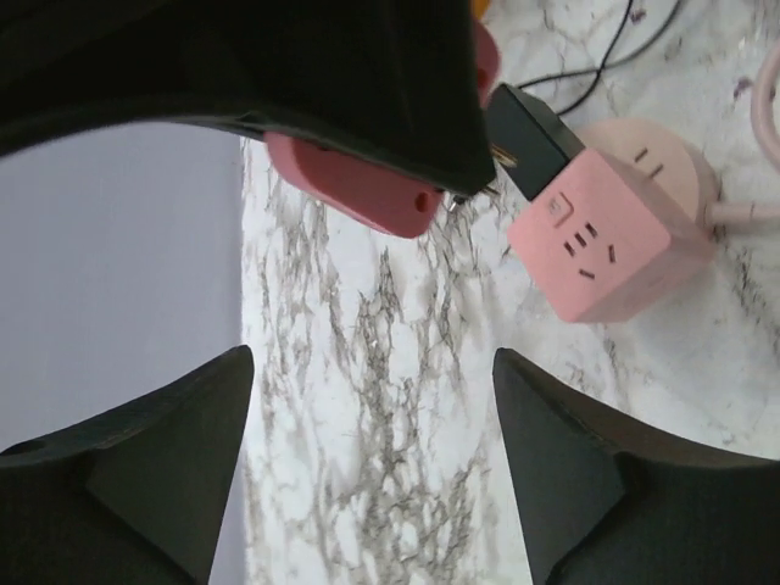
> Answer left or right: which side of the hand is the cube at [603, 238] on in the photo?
right
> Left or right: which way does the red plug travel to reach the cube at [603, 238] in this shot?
right
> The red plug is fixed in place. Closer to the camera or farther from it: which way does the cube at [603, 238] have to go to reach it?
closer
